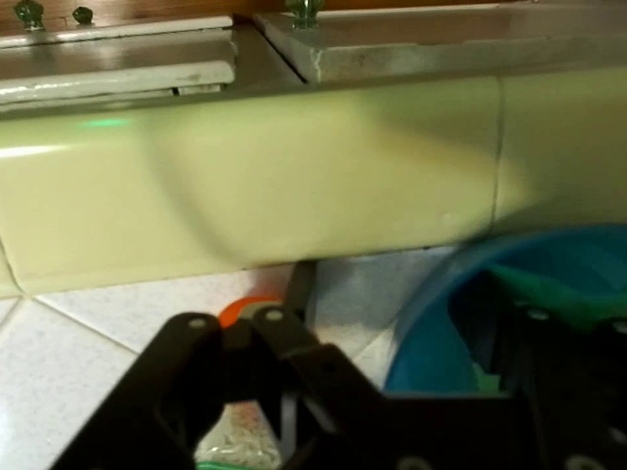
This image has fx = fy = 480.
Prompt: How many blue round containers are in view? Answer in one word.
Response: One

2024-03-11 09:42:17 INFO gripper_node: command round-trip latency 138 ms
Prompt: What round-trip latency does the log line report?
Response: The log line reports a round-trip latency of 138 ms.

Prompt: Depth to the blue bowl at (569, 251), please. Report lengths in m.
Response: Approx. 0.163m.

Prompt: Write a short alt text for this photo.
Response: Black gripper fingers reach over a white tiled surface beside a pale yellow tiled ledge and a round container.

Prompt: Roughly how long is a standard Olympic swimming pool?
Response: A standard Olympic swimming pool is 50 metres long.

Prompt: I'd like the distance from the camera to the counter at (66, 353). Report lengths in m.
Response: Approx. 0.166m.

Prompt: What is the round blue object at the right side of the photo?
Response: A blue bowl or tub

